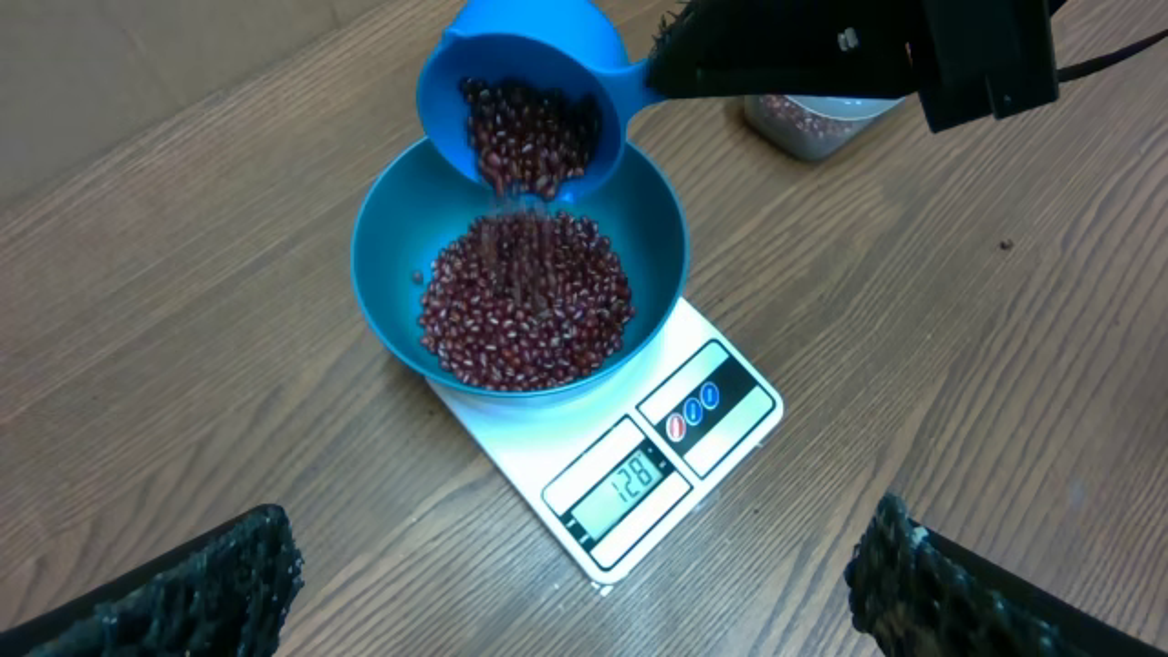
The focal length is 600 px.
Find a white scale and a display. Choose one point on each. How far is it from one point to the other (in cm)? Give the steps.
White scale: pixel (614, 453), depth ≈ 33.3 cm
Display: pixel (597, 511), depth ≈ 32.1 cm
Difference in the image plane ≈ 3.1 cm
Depth difference = 33.3 - 32.1 = 1.2 cm
Total distance = √(difference in the image plane² + depth difference²) = √(3.1² + 1.2²) = 3.3 cm
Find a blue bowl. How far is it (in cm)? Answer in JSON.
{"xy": [424, 207], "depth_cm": 34.1}
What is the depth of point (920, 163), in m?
0.46
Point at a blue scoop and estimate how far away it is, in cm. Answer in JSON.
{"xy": [544, 42], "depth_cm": 20.3}
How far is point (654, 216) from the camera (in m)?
0.33
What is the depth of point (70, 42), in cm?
38.8
